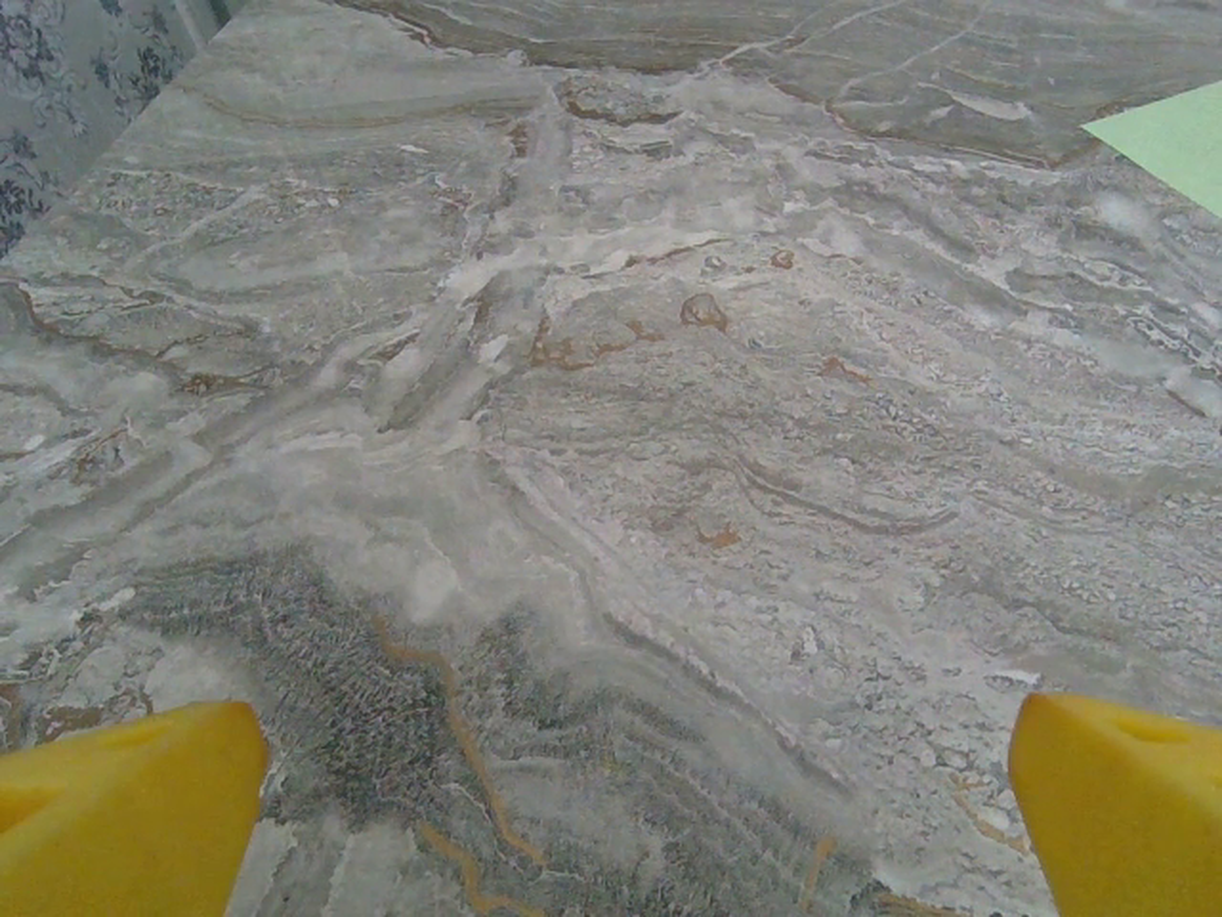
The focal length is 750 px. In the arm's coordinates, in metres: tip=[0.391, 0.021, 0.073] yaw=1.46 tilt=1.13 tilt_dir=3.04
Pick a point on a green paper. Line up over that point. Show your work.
Green paper: at (1173, 134)
Spot straight below the gripper: (639, 843)
Gap right in the picture ≈ 0.189 m
Gap up in the picture ≈ 0.221 m
Picture right, in the arm's axes = (cos(yaw), sin(yaw)) = (cos(1.46), sin(1.46)) = (0.111, 0.994)
Picture up, in the arm's axes = (-sin(yaw), cos(yaw)) = (-0.994, 0.111)
Move = gap right × picture right + gap up × picture up = 0.189 × (0.111, 0.994) + 0.221 × (-0.994, 0.111) = (-0.199, 0.212) m
Goal = tip + move = (0.391, 0.021) + (-0.199, 0.212) = (0.192, 0.233) m
Distance to move = √((-0.199)² + 0.212²) = 0.291 m
Lined up already (within 0.02 m)? 0.291 ≥ 0.02, so no
